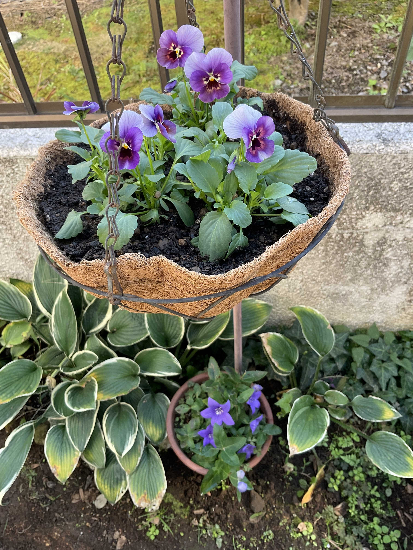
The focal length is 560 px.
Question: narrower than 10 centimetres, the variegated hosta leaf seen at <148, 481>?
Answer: yes

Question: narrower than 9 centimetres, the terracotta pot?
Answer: no

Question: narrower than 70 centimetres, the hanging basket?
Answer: yes

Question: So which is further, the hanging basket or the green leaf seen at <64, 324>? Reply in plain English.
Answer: Looking at the hanging basket and the green leaf seen at <64, 324>, the one further back is the green leaf.

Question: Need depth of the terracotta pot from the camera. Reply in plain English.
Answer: The z-distance from the camera to the terracotta pot is 99.9 centimetres.

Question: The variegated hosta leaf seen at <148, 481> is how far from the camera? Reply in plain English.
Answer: The variegated hosta leaf seen at <148, 481> lies at roughly 97.7 centimetres from the camera.

